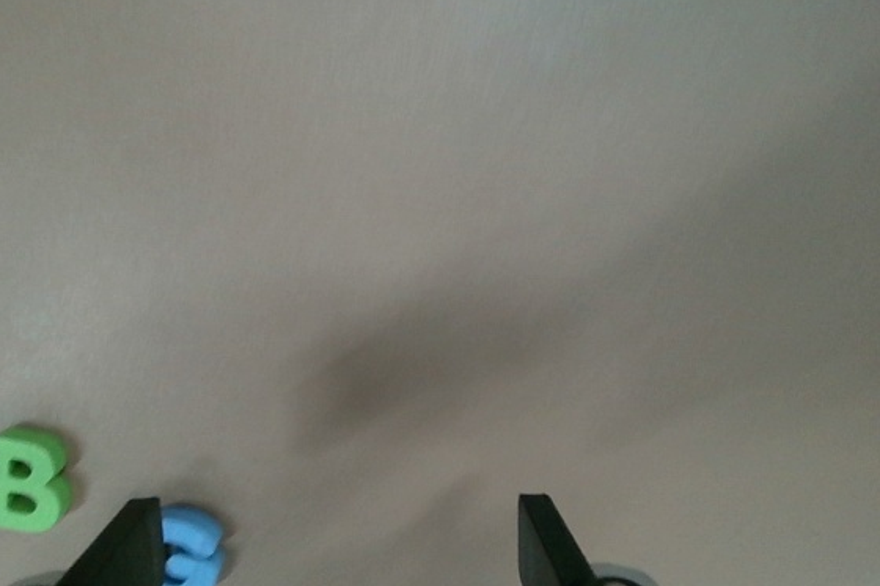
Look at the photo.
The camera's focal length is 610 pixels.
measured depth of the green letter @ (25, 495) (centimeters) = 19.8
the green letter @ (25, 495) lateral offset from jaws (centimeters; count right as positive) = -10.5
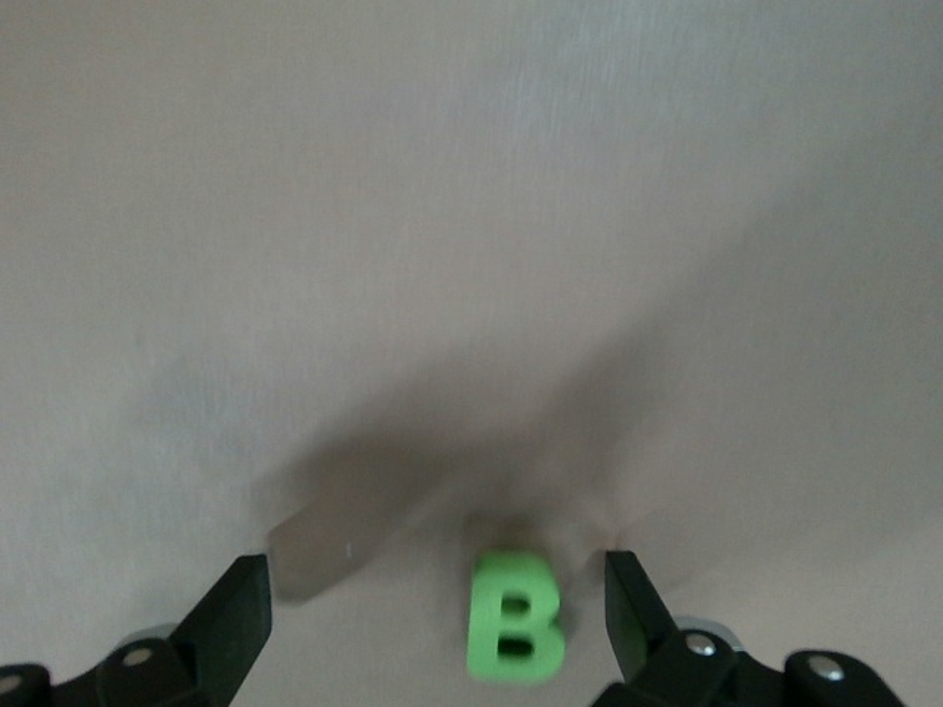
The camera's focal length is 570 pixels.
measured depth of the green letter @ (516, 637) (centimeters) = 15.1
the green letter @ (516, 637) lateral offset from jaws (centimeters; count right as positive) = 2.2
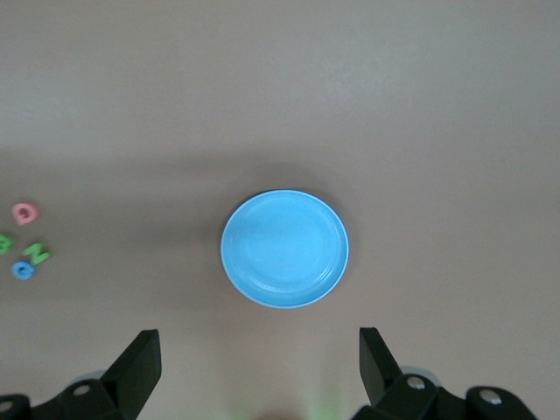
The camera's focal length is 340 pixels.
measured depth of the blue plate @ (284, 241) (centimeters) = 54.0
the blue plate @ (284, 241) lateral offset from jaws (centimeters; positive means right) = 1.8
